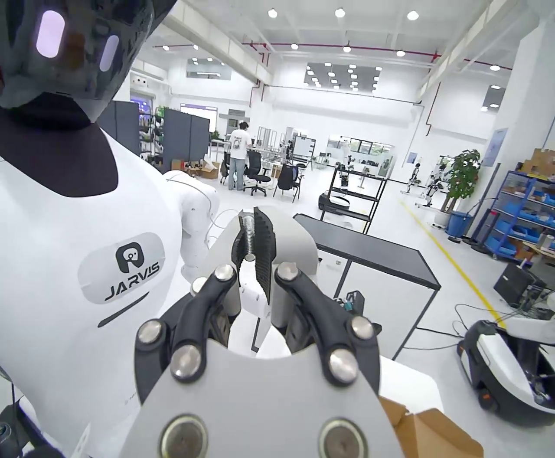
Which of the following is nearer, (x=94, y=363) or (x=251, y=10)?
(x=94, y=363)

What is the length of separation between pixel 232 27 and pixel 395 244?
691.6 centimetres

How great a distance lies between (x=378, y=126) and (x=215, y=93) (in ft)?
15.91

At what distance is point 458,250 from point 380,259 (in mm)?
3765

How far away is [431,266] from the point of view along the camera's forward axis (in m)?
2.78

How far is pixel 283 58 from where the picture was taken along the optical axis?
6045mm

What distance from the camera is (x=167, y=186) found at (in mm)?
349

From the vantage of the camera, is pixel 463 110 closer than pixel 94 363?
No

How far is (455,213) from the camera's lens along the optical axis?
3812mm

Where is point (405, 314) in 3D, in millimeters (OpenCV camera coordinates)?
(632, 420, 902)

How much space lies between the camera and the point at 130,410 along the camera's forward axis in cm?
36.5

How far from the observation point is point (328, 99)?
5.99 m

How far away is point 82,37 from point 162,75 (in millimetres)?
7396

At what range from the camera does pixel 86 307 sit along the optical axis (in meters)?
0.21

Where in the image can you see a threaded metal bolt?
[248,237]

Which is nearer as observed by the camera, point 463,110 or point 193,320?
point 193,320

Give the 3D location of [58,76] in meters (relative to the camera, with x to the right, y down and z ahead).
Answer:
(-0.189, -0.134, 0.177)

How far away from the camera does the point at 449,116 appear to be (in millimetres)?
5164
